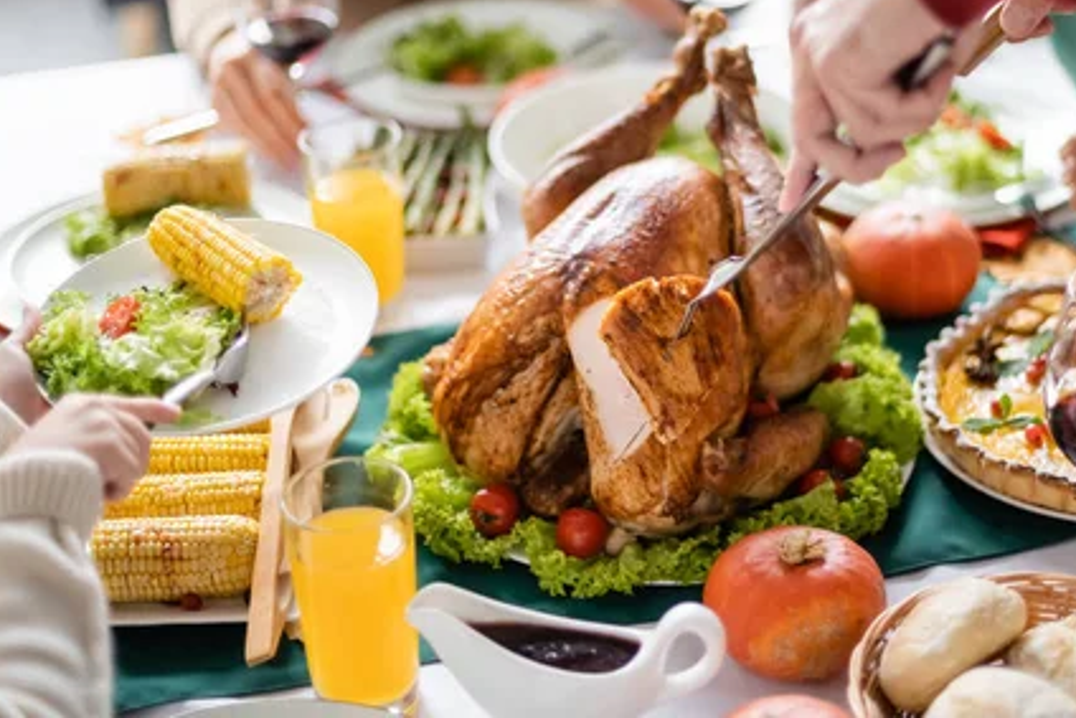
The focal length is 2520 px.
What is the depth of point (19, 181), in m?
2.240
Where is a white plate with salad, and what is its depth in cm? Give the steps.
Location: (194, 328)
Edges: (29, 343), (376, 315)
Span in the image = sqrt((376 - 29)^2 + (343 - 315)^2) = 348 px
True span: about 23.1 cm
Distance from the camera = focal length * true span / span in the image = 2520 * 23.1 / 348 = 167.3 cm
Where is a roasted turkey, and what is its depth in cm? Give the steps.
Location: (620, 310)
Edges: (554, 513), (747, 57)
Span in the image = sqrt((747 - 554)^2 + (513 - 57)^2) = 495 px
True span: about 35.1 cm
Distance from the camera = focal length * true span / span in the image = 2520 * 35.1 / 495 = 178.7 cm
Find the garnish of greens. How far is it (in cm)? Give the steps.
Location: (663, 556)
Edges: (414, 516), (917, 450)
Span in the image = sqrt((917 - 414)^2 + (516 - 450)^2) = 507 px
True span: about 35.6 cm
Distance from the camera = focal length * true span / span in the image = 2520 * 35.6 / 507 = 176.9 cm
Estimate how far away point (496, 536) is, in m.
1.752
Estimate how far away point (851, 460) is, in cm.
180.4
